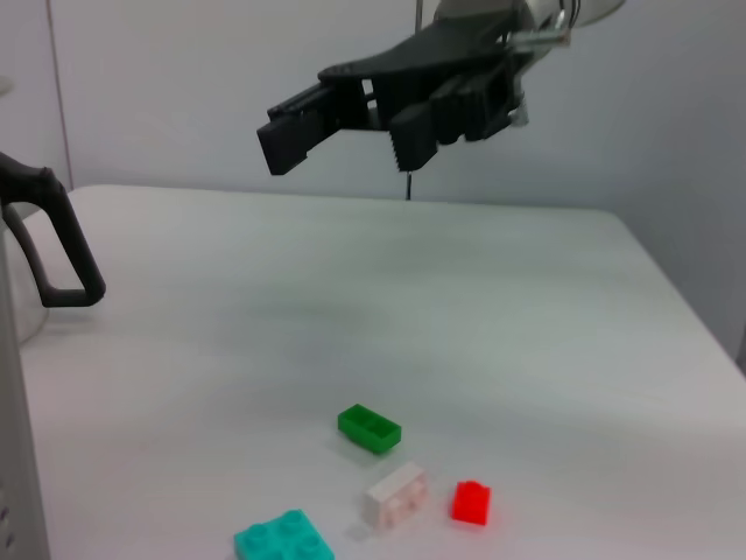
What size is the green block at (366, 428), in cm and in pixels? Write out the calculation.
True span ≈ 3.4 cm
Endpoints: (339, 414), (396, 444)
Span in the image = √((396 − 339)² + (444 − 414)²) = 64 px
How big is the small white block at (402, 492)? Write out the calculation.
True span ≈ 3.4 cm
Endpoints: (364, 519), (425, 477)
Span in the image = √((425 − 364)² + (519 − 477)²) = 74 px
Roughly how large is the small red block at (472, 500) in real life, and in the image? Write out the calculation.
True span ≈ 1.8 cm
Endpoints: (468, 522), (476, 482)
Span in the image = √((476 − 468)² + (522 − 482)²) = 41 px
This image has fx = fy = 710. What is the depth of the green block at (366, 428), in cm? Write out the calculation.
Depth = focal length × true span ÷ span in the image = 710 × 3.4 ÷ 64 = 37.7 cm
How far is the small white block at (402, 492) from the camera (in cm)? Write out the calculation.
Depth = focal length × true span ÷ span in the image = 710 × 3.4 ÷ 74 = 32.6 cm
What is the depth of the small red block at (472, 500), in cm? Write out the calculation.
Depth = focal length × true span ÷ span in the image = 710 × 1.8 ÷ 41 = 31.2 cm
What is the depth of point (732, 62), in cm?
69.9
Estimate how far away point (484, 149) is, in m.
0.75
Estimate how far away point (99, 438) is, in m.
0.37
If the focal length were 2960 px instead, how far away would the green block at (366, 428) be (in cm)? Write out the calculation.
Depth = focal length × true span ÷ span in the image = 2960 × 3.4 ÷ 64 = 157.2 cm
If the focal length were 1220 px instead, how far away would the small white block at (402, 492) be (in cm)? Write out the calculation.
Depth = focal length × true span ÷ span in the image = 1220 × 3.4 ÷ 74 = 56.1 cm
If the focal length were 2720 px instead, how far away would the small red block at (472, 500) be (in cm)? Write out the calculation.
Depth = focal length × true span ÷ span in the image = 2720 × 1.8 ÷ 41 = 119.4 cm
